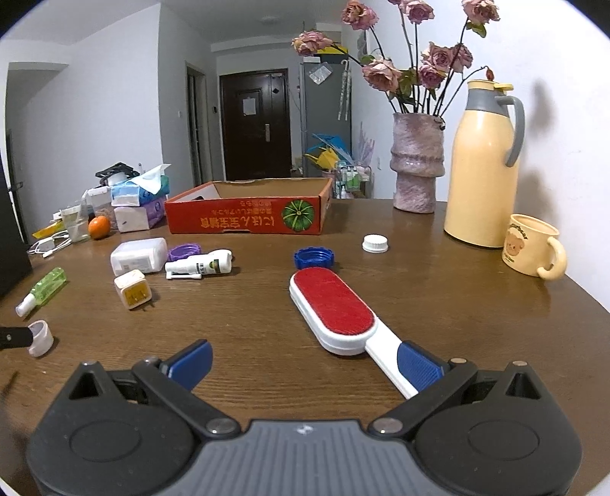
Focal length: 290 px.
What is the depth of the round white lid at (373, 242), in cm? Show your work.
Real size ≈ 4.0 cm
Edges: (362, 242), (387, 244)
Size in pixels = √((387 - 362)² + (244 - 242)²) = 25 px
Distance from the camera = focal length · real size / size in pixels = 290 · 4.0 / 25 = 46.4 cm
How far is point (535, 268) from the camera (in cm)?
33.6
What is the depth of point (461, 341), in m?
0.243
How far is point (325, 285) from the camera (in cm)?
29.0
